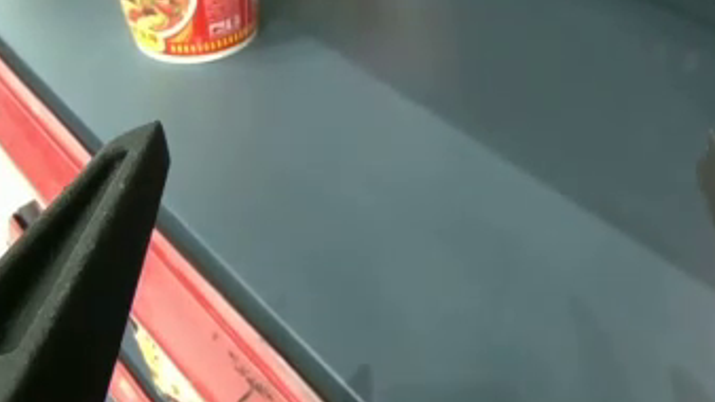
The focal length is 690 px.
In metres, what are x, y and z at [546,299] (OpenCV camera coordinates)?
(0.072, 0.037, 0.262)

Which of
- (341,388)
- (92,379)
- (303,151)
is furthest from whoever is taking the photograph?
(303,151)

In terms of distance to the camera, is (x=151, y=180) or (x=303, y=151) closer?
(x=151, y=180)

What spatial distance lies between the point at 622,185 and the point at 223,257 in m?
0.172

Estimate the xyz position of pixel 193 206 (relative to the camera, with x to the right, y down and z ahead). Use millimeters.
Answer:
(-70, 2, 301)

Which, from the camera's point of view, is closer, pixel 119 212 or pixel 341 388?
pixel 119 212

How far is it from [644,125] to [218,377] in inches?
8.65

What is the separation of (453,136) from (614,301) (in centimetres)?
10.5

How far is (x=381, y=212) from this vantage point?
0.293 m

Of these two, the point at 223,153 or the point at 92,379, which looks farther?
the point at 223,153

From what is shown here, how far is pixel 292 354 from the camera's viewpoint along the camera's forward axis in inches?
9.86

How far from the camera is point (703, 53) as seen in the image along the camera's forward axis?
0.355 meters

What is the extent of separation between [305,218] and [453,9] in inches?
6.89

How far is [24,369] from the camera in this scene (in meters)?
0.075

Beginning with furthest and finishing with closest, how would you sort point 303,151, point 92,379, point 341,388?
point 303,151 > point 341,388 > point 92,379

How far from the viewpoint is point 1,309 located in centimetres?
8.5

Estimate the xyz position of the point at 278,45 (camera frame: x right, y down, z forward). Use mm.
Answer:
(-43, -85, 377)

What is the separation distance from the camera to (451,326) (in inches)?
10.07

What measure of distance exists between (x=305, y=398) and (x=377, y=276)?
56mm

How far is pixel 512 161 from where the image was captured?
0.309 meters

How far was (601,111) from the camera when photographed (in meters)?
0.328

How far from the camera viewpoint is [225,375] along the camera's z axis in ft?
0.890

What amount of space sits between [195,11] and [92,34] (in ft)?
0.257
